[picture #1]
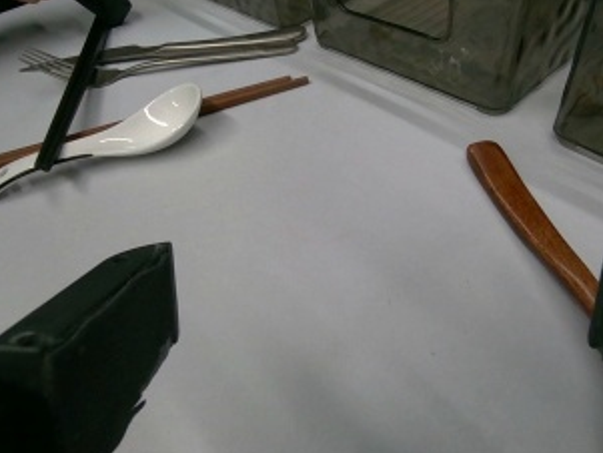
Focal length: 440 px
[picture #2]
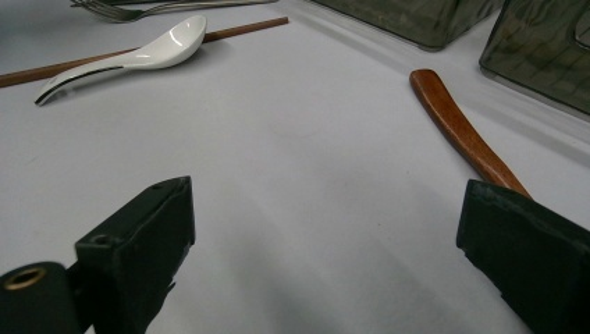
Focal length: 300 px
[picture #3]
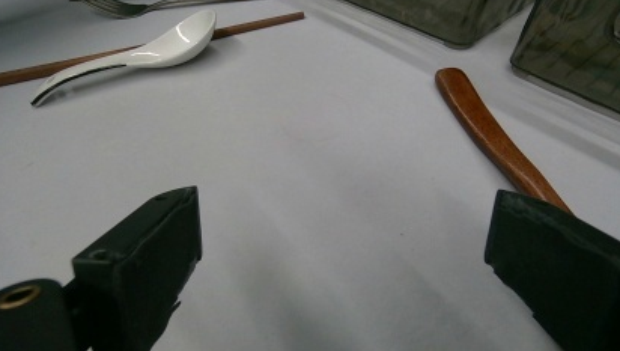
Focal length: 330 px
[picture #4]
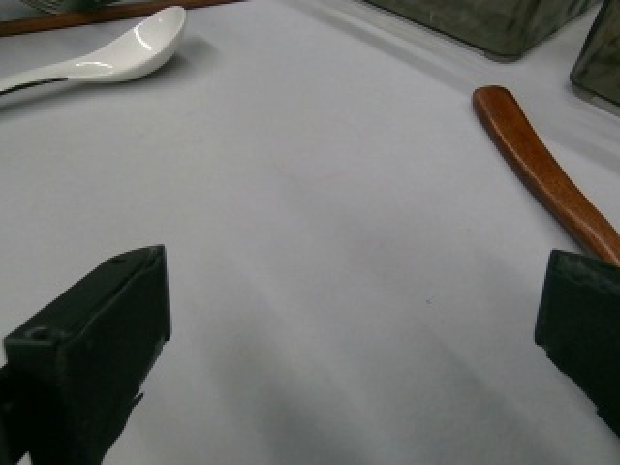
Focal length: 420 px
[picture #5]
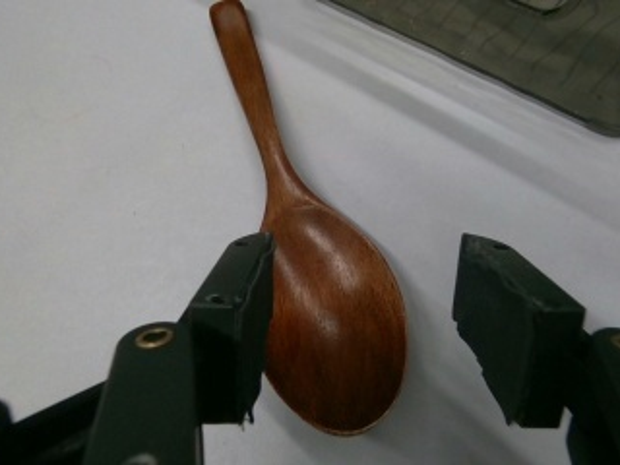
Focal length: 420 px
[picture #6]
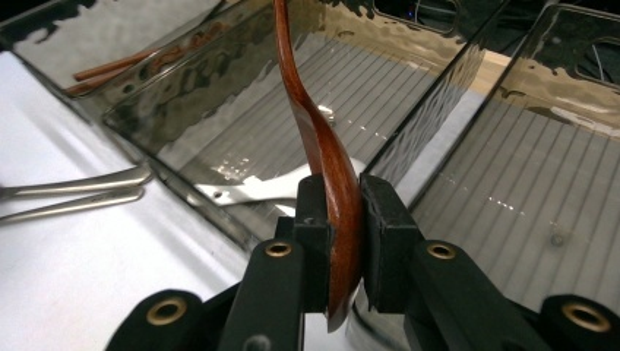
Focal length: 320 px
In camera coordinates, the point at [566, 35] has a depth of 229 mm.
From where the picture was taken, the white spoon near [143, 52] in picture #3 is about 222 mm away.
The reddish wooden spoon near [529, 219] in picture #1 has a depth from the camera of 165 mm.
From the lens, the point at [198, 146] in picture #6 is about 270 mm away.
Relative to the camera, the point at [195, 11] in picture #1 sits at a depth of 382 mm.
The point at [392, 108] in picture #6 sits 275 mm from the camera.
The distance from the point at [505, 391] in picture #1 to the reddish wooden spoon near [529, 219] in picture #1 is 69 mm.
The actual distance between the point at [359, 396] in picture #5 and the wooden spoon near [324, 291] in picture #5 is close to 23 mm.
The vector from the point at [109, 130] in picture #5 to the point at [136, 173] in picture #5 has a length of 28 mm.
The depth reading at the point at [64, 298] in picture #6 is 206 mm.
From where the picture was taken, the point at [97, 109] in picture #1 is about 301 mm away.
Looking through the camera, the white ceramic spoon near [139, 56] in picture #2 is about 221 mm away.
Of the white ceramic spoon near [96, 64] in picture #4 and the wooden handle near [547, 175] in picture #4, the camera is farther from the white ceramic spoon.
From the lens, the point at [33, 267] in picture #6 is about 222 mm away.
